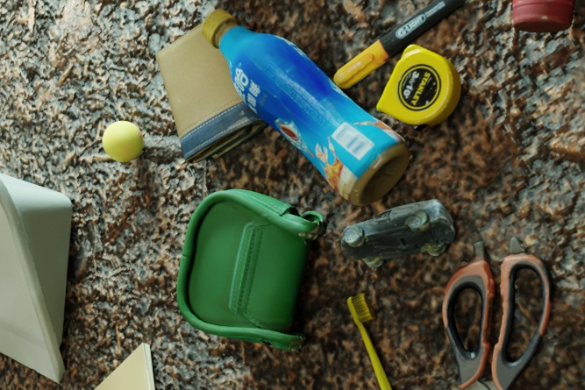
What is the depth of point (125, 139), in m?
0.778
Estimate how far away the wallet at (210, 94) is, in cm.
74.3
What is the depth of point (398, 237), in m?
0.616
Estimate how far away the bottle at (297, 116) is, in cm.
66.7
